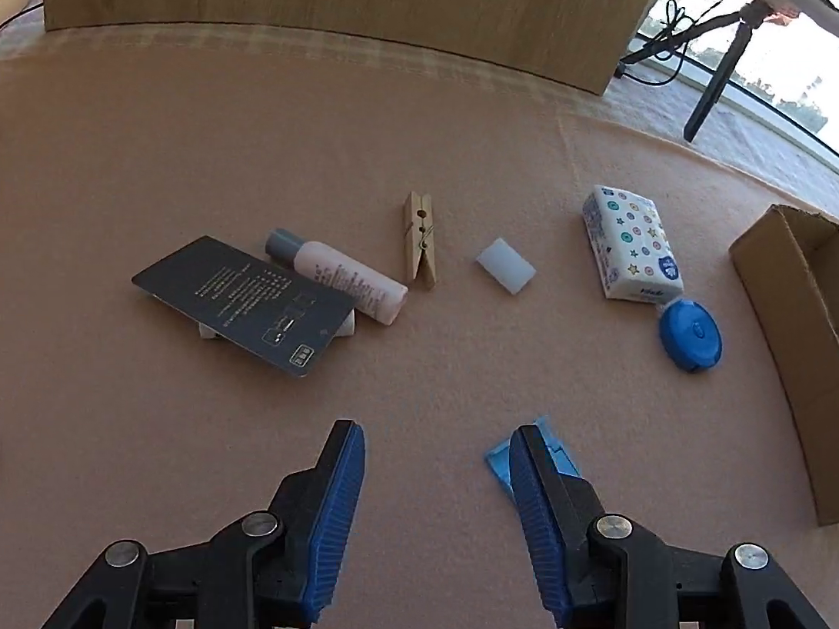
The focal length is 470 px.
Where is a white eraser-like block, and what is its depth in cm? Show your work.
Pixel: (506, 264)
Opposite edges: (486, 247), (526, 285)
Span in the image = √((526 - 486)² + (285 - 247)²) = 55 px
Physical span ≈ 3.0 cm
Depth = focal length × physical span / span in the image = 470 × 3.0 / 55 = 25.6 cm
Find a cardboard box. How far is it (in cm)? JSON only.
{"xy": [812, 340], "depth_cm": 27.0}
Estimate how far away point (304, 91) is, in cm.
29.8
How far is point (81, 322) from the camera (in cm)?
18.0
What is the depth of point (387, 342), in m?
0.224
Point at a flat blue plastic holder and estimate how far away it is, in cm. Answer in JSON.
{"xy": [497, 460], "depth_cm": 20.8}
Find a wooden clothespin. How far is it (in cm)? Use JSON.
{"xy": [420, 237], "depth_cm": 24.6}
